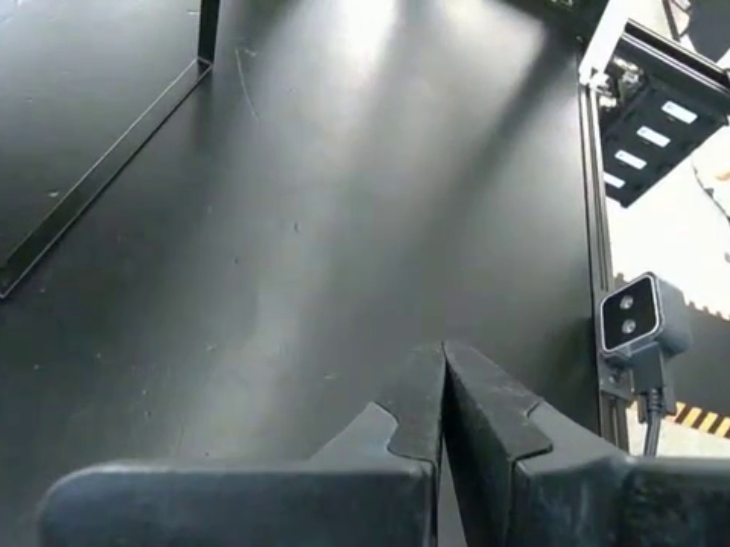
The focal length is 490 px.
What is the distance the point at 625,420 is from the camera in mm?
286

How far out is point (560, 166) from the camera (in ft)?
1.33

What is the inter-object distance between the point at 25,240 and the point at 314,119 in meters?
0.18

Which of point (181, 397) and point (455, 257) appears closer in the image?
point (181, 397)

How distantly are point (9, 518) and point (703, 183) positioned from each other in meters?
2.80

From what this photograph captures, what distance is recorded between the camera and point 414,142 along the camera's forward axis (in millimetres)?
363

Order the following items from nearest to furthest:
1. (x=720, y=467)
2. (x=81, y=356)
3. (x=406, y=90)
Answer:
(x=720, y=467) → (x=81, y=356) → (x=406, y=90)

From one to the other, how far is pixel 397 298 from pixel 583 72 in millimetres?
382

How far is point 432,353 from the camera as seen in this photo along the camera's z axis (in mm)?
96

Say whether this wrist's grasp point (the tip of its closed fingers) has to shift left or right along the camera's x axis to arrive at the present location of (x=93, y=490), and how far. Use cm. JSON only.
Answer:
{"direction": "left", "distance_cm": 3.6}

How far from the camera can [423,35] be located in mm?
446

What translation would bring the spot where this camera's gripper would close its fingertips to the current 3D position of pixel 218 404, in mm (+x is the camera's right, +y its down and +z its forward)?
(-83, 39, 117)

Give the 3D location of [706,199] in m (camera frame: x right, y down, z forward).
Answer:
(1.591, -0.345, 2.175)

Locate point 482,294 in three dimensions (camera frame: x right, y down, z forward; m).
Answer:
(0.075, 0.013, 0.306)

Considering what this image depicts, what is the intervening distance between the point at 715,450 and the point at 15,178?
5.716ft

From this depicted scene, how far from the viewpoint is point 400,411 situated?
0.07 m

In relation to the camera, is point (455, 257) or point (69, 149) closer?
point (69, 149)

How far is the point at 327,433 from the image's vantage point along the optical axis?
23.3cm

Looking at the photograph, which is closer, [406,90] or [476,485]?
[476,485]

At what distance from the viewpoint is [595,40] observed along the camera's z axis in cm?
50.4

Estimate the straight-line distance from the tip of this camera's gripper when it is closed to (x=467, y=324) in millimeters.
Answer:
188

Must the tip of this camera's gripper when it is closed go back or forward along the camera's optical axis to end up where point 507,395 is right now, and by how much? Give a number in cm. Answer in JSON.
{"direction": "back", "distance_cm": 3.4}

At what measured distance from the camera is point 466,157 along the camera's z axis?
373mm

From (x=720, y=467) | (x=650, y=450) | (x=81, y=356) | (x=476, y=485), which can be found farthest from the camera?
(x=650, y=450)

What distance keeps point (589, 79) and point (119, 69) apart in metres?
0.44

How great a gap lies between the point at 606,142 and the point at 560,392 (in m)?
0.49

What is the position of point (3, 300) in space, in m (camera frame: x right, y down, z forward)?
(-0.155, 0.012, 0.222)
